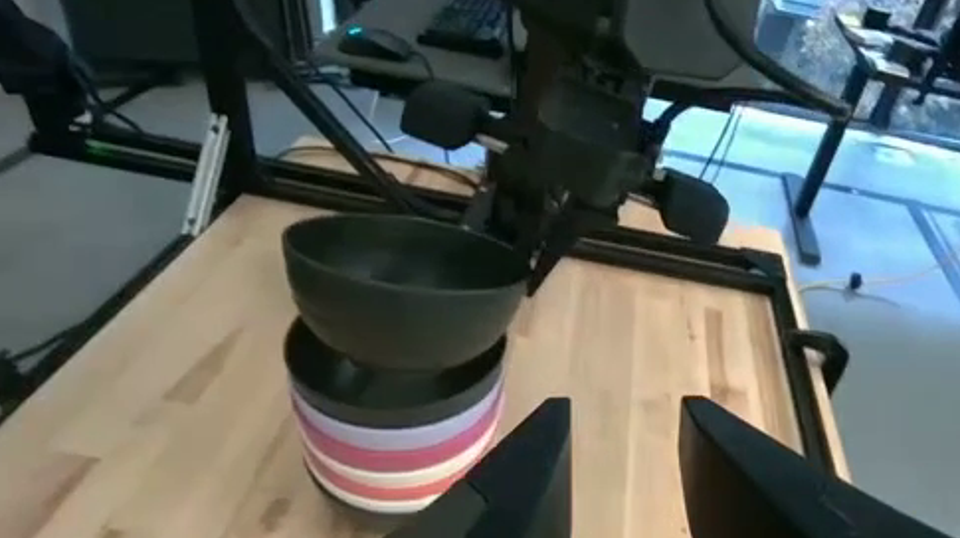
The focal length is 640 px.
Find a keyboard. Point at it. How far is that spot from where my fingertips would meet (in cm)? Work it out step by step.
Where the fingertips would meet: at (636, 423), depth ≈ 10.9 cm
Keyboard: at (466, 28), depth ≈ 122.6 cm
Ahead = object depth - fingertip depth = 122.6 - 10.9 = 111.7 cm
Right of the fingertips ≈ -21.7 cm
Down from the fingertips ≈ -56.6 cm
Distance = √(ahead² + right² + down²) = √(111.7² + (-21.7)² + (-56.6)²) = 127.1 cm
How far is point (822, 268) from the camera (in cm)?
272.1
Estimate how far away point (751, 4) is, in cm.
28.3
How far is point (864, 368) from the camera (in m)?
2.24
